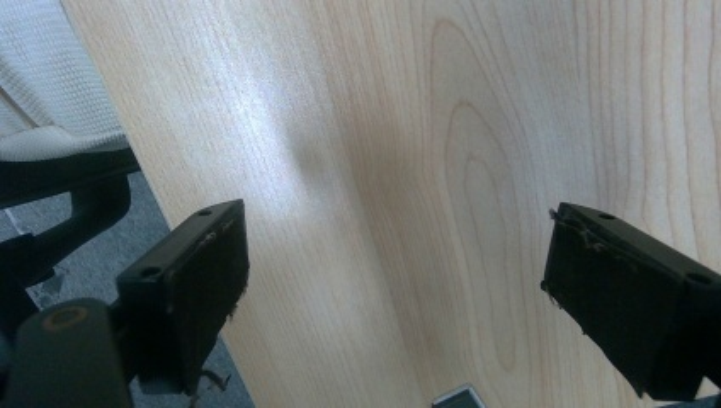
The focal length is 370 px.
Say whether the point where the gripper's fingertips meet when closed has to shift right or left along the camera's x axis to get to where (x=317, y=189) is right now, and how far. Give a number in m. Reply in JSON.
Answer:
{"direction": "left", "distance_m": 0.026}

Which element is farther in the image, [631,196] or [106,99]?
[106,99]

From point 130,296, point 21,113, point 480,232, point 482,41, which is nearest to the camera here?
point 130,296

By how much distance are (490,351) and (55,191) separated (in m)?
0.35

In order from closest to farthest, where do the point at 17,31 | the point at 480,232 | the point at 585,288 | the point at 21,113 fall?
the point at 585,288 < the point at 480,232 < the point at 17,31 < the point at 21,113

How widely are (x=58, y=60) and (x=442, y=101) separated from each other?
19.3cm

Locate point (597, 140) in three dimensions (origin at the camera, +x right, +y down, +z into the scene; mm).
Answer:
(92, -25, 143)

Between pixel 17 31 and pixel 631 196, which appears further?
pixel 17 31

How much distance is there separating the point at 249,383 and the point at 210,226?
0.416 feet

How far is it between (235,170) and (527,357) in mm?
156

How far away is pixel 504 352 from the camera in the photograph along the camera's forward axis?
171 mm

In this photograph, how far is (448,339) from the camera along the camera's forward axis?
0.17 m

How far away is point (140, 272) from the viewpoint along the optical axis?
63 millimetres

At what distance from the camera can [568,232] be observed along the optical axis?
0.284 feet

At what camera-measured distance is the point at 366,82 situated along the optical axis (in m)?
0.14

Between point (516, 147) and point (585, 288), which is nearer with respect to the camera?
point (585, 288)

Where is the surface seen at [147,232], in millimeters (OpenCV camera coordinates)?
(-465, 62, 804)

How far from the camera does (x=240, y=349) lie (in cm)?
17.0

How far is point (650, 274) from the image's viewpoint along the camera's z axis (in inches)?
2.58

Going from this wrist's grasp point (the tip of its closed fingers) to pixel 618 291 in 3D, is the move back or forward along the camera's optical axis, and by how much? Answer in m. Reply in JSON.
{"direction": "back", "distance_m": 0.039}

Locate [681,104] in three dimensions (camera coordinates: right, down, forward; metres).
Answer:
(0.122, -0.038, 0.139)

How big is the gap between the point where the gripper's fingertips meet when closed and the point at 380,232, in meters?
0.04

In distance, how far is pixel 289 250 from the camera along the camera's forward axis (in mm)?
156

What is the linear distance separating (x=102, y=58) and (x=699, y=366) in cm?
18.7

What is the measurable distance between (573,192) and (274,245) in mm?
124

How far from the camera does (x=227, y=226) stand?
8.5 centimetres

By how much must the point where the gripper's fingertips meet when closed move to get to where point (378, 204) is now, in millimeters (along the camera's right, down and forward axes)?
(-1, -6, 38)
